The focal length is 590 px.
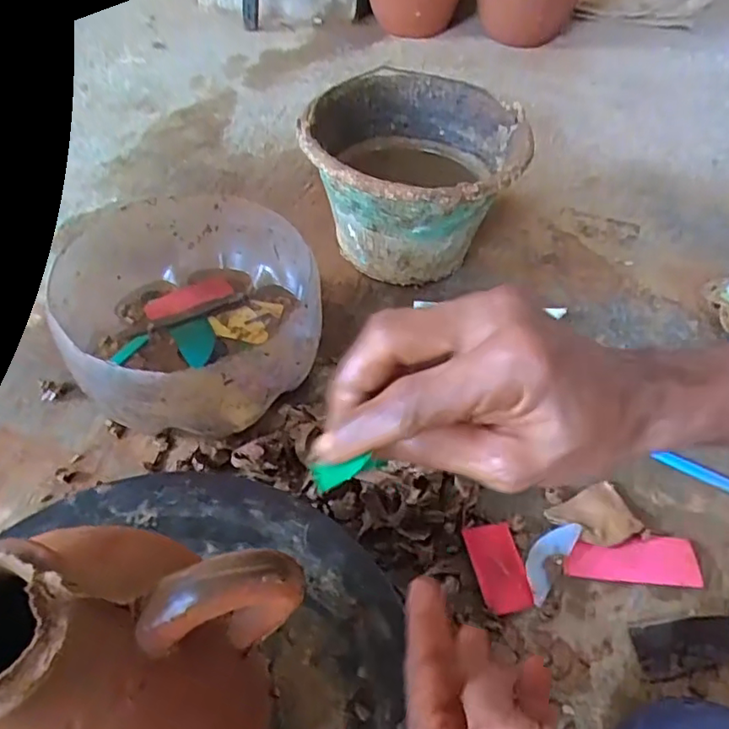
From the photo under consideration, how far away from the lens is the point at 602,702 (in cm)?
42.9

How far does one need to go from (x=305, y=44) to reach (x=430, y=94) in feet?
2.023

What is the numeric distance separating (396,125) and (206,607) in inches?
26.72

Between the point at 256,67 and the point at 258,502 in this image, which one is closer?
the point at 258,502

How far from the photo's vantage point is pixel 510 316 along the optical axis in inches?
8.91

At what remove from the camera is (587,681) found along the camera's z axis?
43.7 cm

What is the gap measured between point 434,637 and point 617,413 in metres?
0.147

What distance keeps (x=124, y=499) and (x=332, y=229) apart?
1.475 feet

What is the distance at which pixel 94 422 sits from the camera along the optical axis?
56.7cm

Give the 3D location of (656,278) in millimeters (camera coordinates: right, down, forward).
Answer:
(364, -107, 730)

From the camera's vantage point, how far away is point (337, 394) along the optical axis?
0.256 meters

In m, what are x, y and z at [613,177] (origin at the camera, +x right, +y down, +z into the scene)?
(0.370, -0.277, 0.869)

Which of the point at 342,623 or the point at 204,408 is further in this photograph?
the point at 204,408

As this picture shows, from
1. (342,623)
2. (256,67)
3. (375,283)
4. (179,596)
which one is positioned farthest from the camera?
(256,67)

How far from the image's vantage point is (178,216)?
621 millimetres

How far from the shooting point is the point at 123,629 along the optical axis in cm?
21.3

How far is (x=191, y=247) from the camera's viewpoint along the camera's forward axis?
25.89 inches

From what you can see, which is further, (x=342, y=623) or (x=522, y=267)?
(x=522, y=267)

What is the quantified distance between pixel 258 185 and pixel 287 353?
44.1cm

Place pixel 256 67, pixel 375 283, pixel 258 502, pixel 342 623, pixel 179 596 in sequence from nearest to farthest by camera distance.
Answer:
pixel 179 596
pixel 342 623
pixel 258 502
pixel 375 283
pixel 256 67

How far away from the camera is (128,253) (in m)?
0.627

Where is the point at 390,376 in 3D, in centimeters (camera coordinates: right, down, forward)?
(1.1, 0.5, 24.7)

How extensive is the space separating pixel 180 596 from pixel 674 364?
23.6 centimetres
